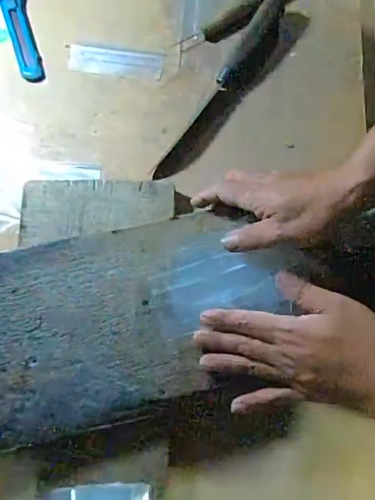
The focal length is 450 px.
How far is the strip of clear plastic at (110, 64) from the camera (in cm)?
53.7
